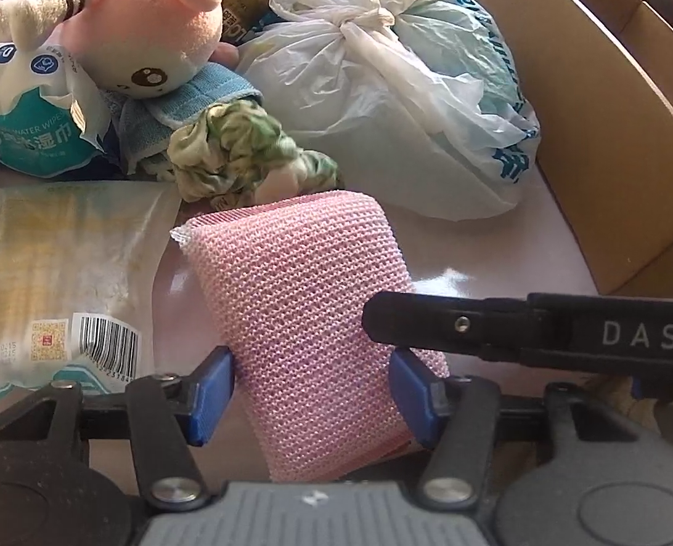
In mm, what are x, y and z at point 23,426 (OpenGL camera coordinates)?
(-63, -32, -74)

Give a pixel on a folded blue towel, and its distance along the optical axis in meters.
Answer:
(191, 100), 0.234 meters

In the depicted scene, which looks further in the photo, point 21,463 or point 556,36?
point 556,36

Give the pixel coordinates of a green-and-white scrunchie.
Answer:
[235, 149]

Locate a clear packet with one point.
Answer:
(74, 277)

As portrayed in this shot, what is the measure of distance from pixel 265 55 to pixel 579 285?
0.815ft

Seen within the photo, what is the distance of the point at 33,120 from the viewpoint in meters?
0.176

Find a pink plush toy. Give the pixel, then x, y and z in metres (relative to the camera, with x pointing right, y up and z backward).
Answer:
[148, 26], at (-0.088, 0.116, -0.182)

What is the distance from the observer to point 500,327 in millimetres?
111

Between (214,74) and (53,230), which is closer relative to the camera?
(53,230)

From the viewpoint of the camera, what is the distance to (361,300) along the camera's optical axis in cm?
15.9

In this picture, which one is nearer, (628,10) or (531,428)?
(531,428)

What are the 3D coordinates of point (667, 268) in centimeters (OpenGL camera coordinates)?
(20.1, 0.0, -22.5)

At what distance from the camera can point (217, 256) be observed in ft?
0.474

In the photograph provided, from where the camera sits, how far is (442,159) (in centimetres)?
23.8

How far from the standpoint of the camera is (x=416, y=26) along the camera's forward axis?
0.251 m

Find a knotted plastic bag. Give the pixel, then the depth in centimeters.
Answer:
(402, 74), 22.9 centimeters

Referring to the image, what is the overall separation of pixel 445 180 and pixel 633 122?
0.438 feet

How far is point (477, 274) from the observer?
0.860 feet

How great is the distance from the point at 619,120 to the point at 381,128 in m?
0.161

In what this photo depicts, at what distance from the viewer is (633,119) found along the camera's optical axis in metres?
0.232

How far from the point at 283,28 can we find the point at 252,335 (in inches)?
7.98

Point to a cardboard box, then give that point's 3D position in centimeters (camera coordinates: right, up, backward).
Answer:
(617, 93), at (18.4, 11.3, -24.1)
